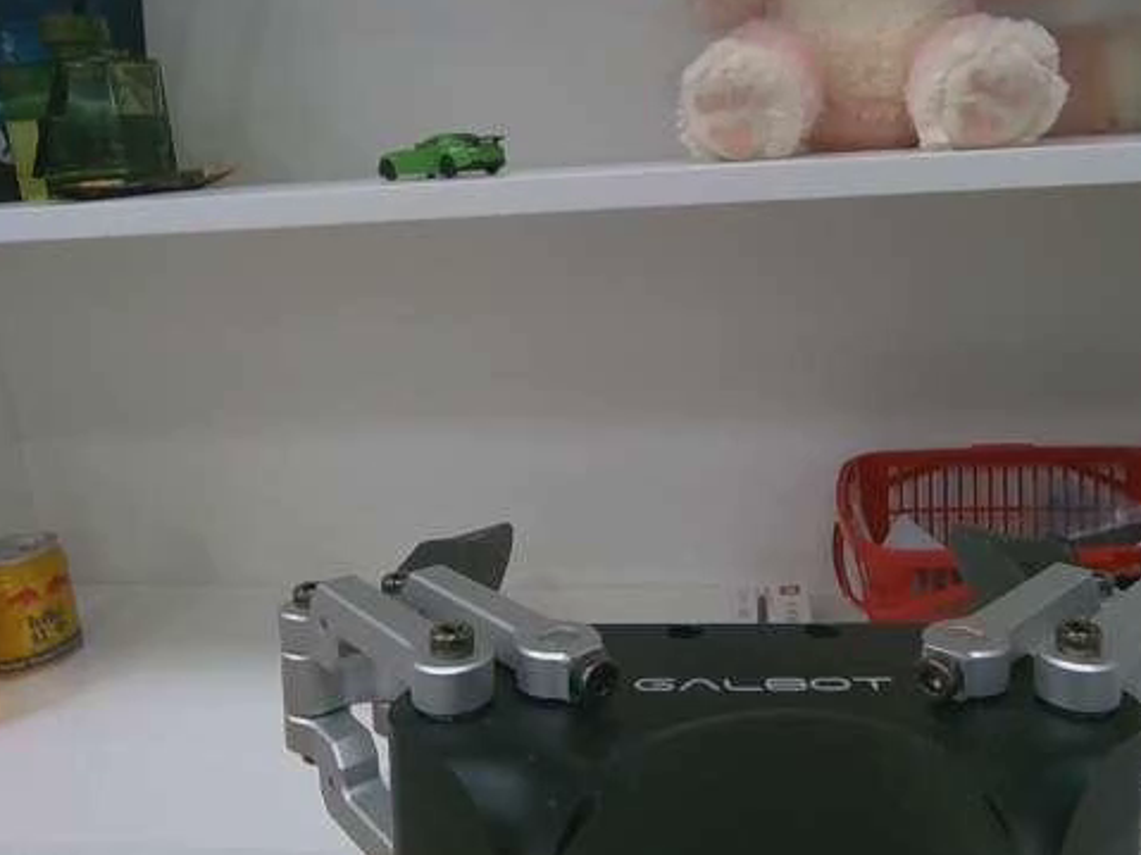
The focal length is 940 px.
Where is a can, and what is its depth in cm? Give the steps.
Location: (22, 582)
Edges: (10, 535), (41, 663)
Size in pixels = √((41 - 10)² + (663 - 535)²) = 132 px
Actual size ≈ 9.8 cm
Distance = focal length · actual size / size in pixels = 940 · 9.8 / 132 = 69.8 cm
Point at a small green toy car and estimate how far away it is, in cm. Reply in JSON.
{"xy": [451, 153], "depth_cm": 52.8}
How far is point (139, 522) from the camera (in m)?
0.821
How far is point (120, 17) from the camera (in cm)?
70.3
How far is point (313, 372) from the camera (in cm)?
76.8
